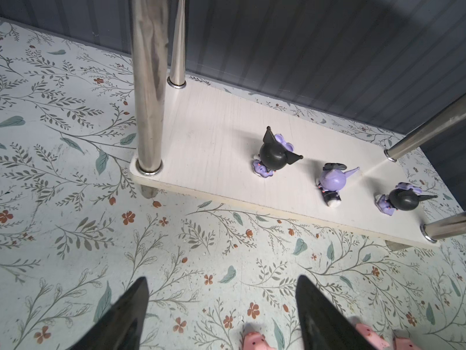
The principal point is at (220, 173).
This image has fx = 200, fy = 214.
Relative to the point where the closed fingertips meet, find the position of the lavender toy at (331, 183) along the camera axes x right, y down, z forward. Give the answer in inches.
(6.1, -1.6, 7.2)
Estimate the position of the lavender figurine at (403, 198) with respect to the gripper's fingertips: three numbers x, y, z in inches, camera axes x right, y down, z forward.
(10.7, -0.7, 7.8)
